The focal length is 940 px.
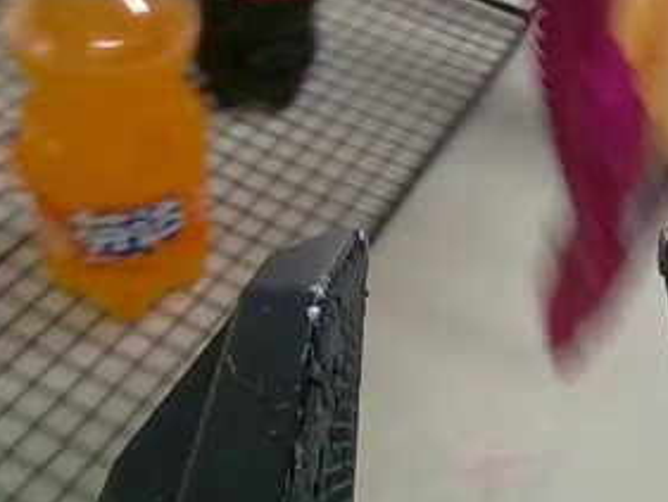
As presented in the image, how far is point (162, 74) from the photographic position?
288 mm

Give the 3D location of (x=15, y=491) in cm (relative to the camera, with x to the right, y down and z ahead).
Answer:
(-9.8, 7.4, 30.6)

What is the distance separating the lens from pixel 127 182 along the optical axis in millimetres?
303

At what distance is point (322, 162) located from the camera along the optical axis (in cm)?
41.9

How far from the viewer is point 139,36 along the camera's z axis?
280mm

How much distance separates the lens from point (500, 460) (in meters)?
0.32

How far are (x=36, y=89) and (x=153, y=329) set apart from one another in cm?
10.4

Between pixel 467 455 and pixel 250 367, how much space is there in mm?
264

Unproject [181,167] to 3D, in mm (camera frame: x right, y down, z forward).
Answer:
(-49, -28, 313)

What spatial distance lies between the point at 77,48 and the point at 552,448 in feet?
0.67

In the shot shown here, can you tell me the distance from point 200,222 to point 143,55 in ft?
0.25

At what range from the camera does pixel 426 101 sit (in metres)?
0.46

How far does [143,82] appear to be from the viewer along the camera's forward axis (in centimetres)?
28.5

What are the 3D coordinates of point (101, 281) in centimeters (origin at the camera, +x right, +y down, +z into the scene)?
(-7.9, 1.0, 33.3)

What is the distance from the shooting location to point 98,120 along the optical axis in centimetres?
28.8

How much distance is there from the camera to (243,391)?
0.07 meters
